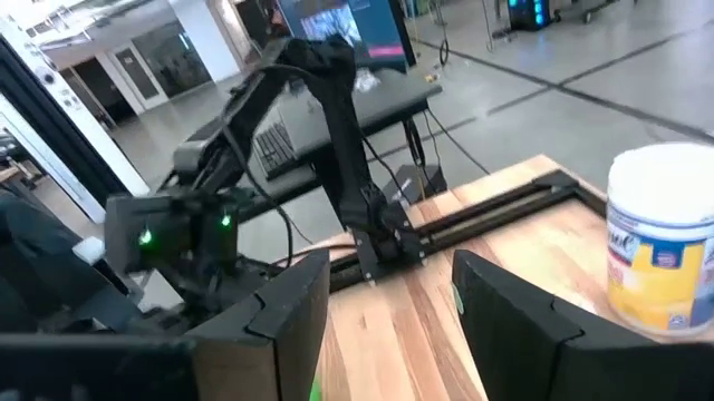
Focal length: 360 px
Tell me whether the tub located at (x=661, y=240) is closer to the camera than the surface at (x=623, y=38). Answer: Yes.
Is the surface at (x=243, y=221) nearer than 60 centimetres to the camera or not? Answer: No.
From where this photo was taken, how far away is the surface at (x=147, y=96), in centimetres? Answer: 534.2 centimetres.
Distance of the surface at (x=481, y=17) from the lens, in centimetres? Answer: 534.8 centimetres.
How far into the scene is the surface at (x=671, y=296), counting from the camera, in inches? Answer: 15.8 inches.
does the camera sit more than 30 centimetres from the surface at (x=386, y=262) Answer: Yes.
